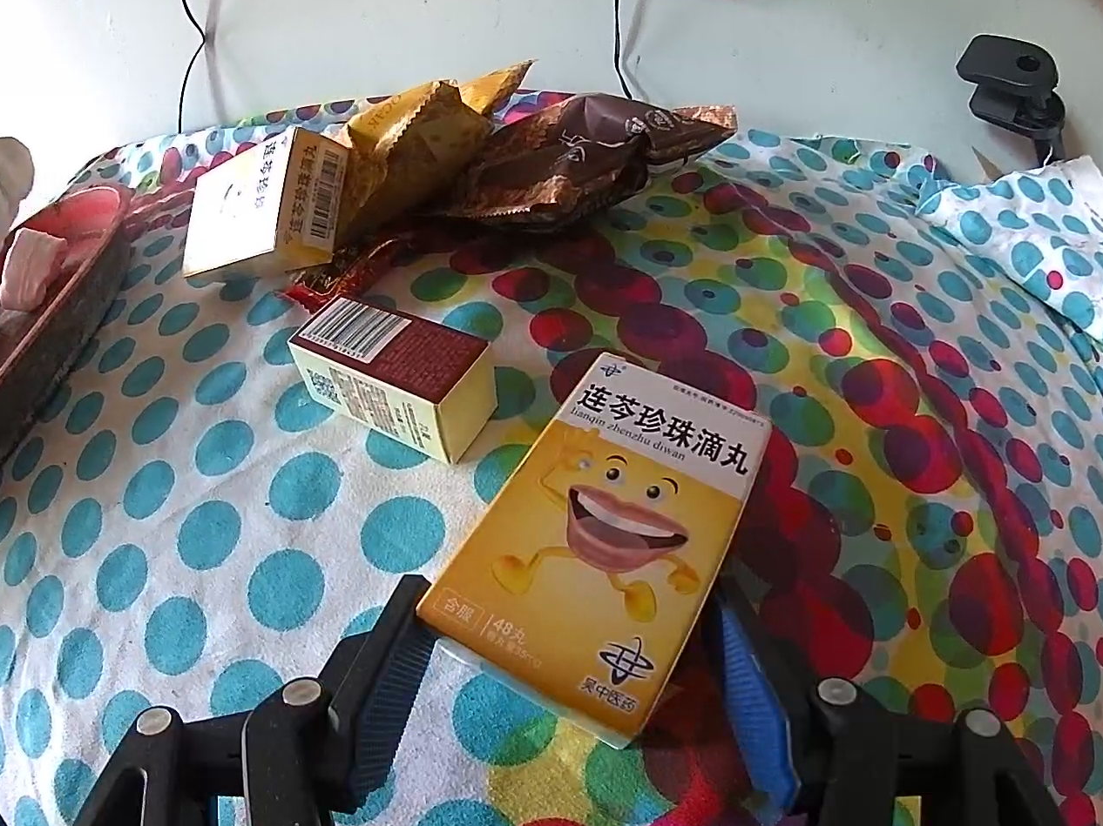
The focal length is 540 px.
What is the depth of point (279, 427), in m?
0.167
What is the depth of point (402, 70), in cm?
32.0
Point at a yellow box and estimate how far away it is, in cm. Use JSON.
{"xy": [267, 206], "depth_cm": 16.2}
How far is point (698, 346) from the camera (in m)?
0.195
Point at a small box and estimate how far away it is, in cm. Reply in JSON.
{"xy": [586, 572], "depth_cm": 10.8}
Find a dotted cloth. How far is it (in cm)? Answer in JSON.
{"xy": [969, 520], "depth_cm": 14.4}
